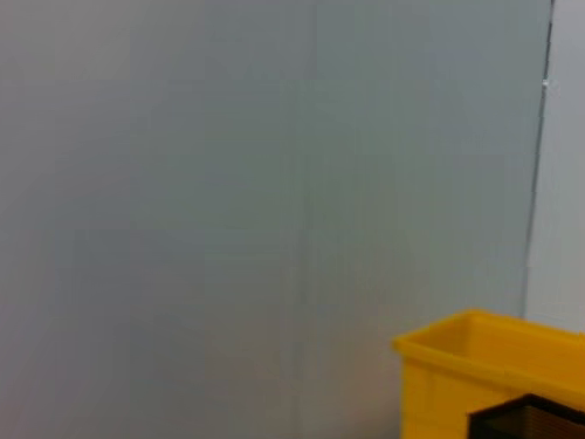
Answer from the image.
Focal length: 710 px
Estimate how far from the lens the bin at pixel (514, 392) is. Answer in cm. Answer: 51.1
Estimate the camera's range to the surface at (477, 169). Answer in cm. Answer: 75.6
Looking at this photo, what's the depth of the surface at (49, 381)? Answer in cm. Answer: 40.8
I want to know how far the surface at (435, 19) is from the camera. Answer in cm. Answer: 65.9
